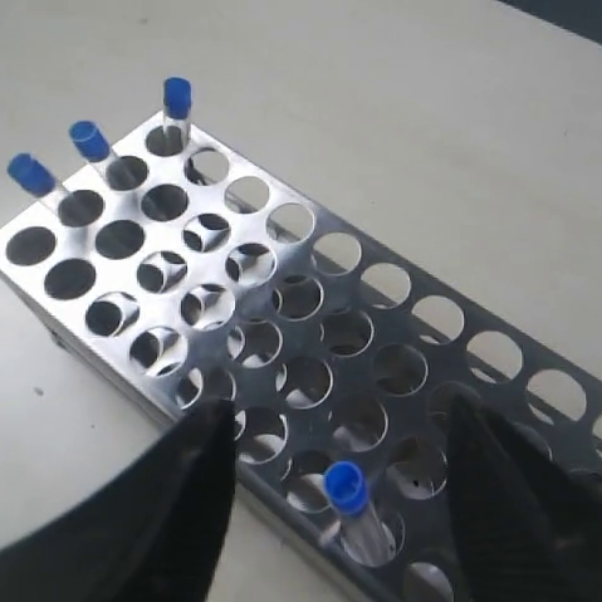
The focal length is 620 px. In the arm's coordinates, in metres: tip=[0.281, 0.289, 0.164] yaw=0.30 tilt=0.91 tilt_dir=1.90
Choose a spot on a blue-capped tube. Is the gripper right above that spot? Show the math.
Blue-capped tube: at (368, 542)
Where the gripper would land: (345, 507)
Gap right in the picture ≈ 0.008 m
Gap up in the picture ≈ -0.006 m
Picture right, in the arm's axes = (cos(yaw), sin(yaw)) = (cos(0.30), sin(0.30)) = (0.955, 0.296)
Picture up, in the arm's axes = (-sin(yaw), cos(yaw)) = (-0.296, 0.955)
Move = gap right × picture right + gap up × picture up = 0.008 × (0.955, 0.296) + (-0.006) × (-0.296, 0.955) = (0.009, -0.003) m
New position = tip + move = (0.281, 0.289) + (0.009, -0.003) = (0.290, 0.286) m
Distance to move = √(0.009² + (-0.003)²) = 0.009 m
Lined up (within 0.02 m)? 0.009 < 0.02, so yes
